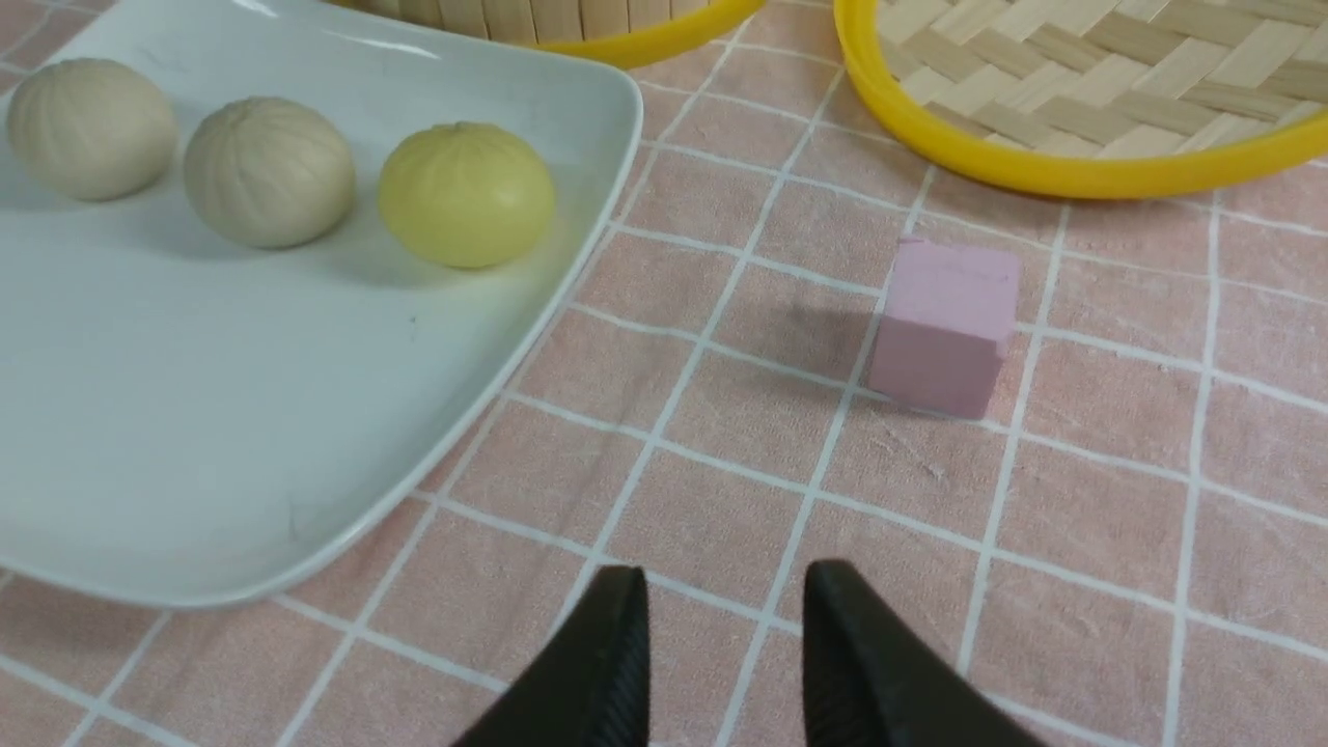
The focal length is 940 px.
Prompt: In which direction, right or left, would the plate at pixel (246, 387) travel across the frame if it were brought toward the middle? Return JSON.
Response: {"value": "right"}

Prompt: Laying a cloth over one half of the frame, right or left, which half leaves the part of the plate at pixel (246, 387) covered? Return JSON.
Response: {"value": "left"}

